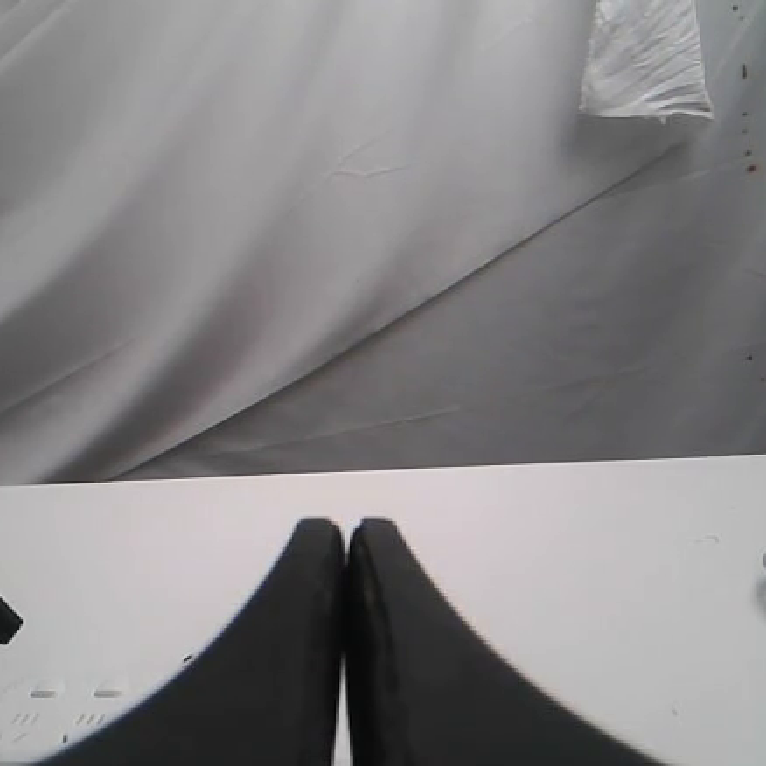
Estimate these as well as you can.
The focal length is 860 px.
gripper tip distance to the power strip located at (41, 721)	419 mm
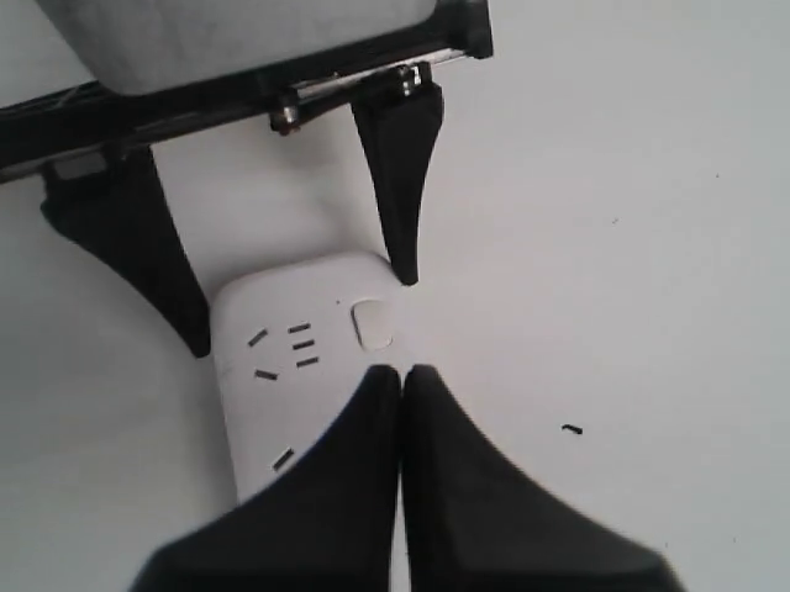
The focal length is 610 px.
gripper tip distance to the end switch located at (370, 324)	101 mm
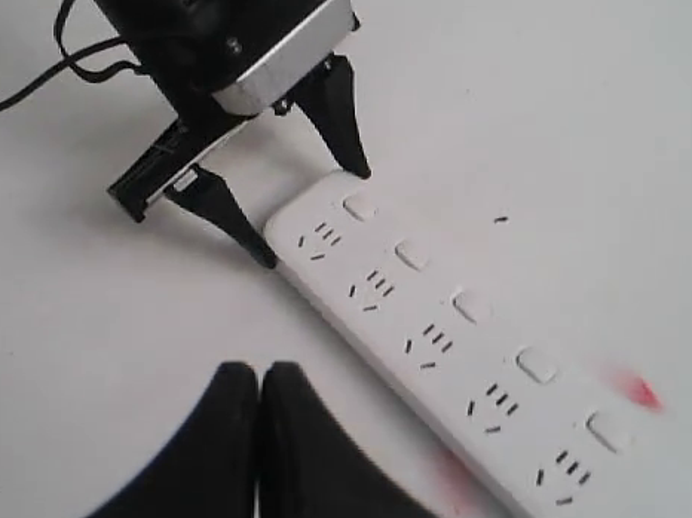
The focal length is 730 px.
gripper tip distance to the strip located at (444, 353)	272 mm
